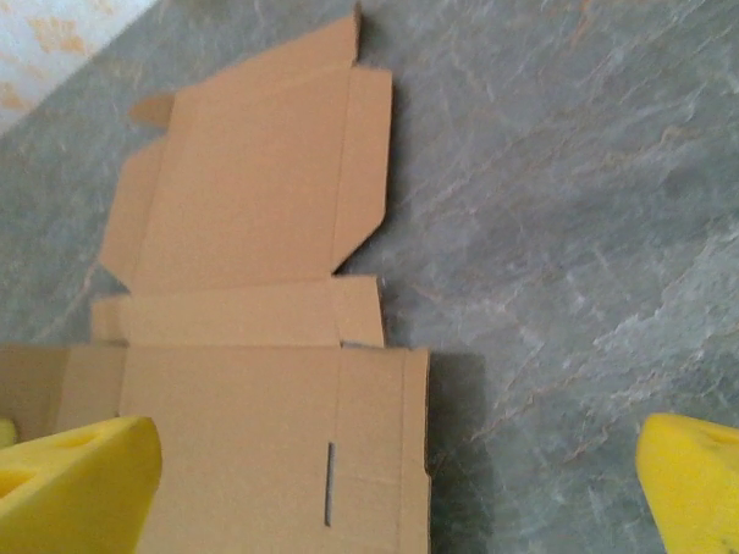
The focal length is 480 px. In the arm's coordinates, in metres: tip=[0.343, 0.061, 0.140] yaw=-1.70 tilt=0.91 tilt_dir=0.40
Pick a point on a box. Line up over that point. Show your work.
Box: pixel (264, 376)
Where the gripper would land: (564, 418)
Error right in the picture ≈ -0.169 m
Error up in the picture ≈ 0.020 m
Picture right, in the arm's axes = (cos(yaw), sin(yaw)) = (cos(-1.70), sin(-1.70)) = (-0.129, -0.992)
Picture up, in the arm's axes = (-sin(yaw), cos(yaw)) = (0.992, -0.129)
Move = error right · picture right + error up · picture up = -0.169 · (-0.129, -0.992) + 0.020 · (0.992, -0.129) = (0.042, 0.165) m
Goal = tip + move = (0.343, 0.061) + (0.042, 0.165) = (0.385, 0.226) m
Distance to move = √(0.042² + 0.165²) = 0.170 m
Lined up before moving (within 0.02 m)? 0.170 ≥ 0.02, so no
